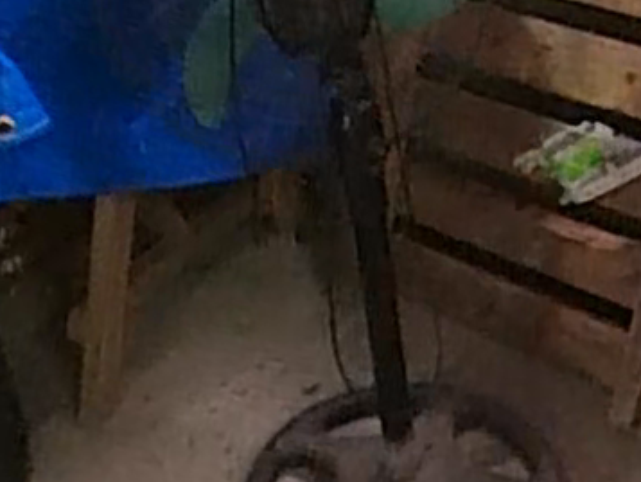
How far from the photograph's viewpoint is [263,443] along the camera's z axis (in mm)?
1655

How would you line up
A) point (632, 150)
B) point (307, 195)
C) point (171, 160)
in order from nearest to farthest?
point (171, 160) → point (632, 150) → point (307, 195)

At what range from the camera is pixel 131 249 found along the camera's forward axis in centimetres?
176.8

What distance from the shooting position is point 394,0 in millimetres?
1259

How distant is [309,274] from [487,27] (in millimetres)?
432

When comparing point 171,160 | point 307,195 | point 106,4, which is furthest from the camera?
point 307,195

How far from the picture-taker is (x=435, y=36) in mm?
1621

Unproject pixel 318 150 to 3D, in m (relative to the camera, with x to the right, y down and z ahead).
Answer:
(-0.001, -0.093, 1.217)

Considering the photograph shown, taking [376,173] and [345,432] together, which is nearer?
[376,173]

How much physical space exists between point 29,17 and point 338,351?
2.265 feet

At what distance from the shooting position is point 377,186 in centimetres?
122.3

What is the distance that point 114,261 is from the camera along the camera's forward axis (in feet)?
5.804

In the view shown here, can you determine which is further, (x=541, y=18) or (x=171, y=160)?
(x=541, y=18)

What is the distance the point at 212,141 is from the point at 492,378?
1.957 ft

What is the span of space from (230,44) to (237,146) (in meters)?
0.138

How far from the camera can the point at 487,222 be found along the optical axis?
5.387 ft

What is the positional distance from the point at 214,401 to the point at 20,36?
66.9cm

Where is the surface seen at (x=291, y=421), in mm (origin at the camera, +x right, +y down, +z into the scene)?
(-38, 247, 1644)

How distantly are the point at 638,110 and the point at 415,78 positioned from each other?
33.2cm

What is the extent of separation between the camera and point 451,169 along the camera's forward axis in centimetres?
165.6

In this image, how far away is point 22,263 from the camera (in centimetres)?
180.0

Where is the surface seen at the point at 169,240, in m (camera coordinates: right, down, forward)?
(-0.219, -0.002, 1.762)

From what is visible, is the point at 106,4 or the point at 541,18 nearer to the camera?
the point at 106,4
